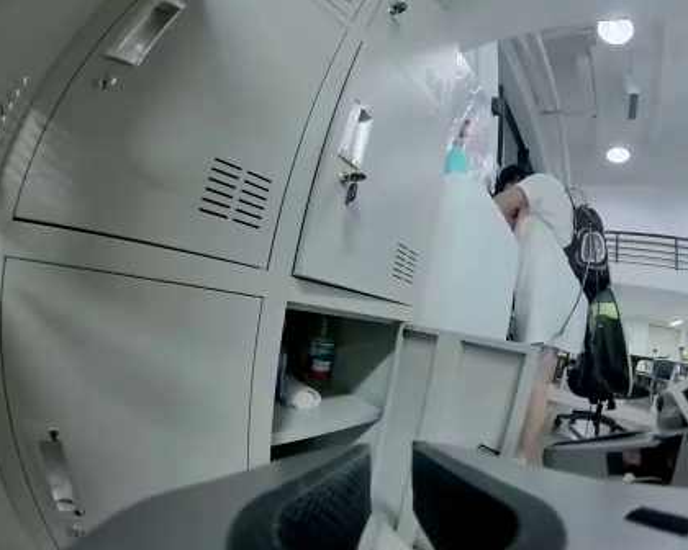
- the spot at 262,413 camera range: 27.3 cm
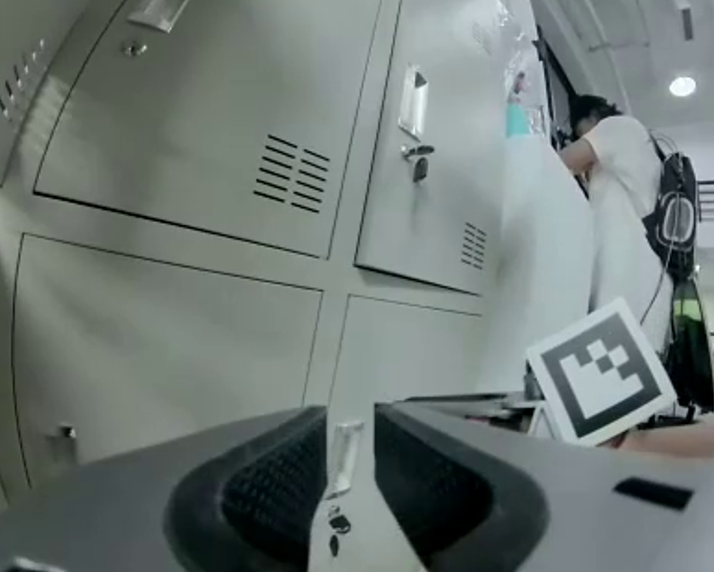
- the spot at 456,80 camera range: 36.9 cm
